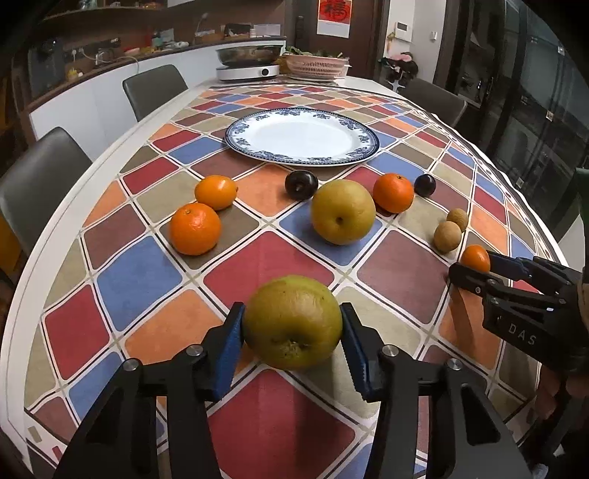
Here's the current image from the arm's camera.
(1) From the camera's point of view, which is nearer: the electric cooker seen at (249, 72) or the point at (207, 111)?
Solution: point at (207, 111)
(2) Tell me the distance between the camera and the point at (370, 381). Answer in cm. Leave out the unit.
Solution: 6.3
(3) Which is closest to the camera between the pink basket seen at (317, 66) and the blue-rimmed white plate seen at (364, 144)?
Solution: blue-rimmed white plate
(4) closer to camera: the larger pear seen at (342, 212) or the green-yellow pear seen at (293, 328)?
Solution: green-yellow pear
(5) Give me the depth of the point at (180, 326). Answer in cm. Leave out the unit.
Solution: 12.8
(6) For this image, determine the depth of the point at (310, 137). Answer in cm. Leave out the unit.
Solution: 29.3
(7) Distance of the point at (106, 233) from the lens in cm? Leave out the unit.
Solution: 17.4
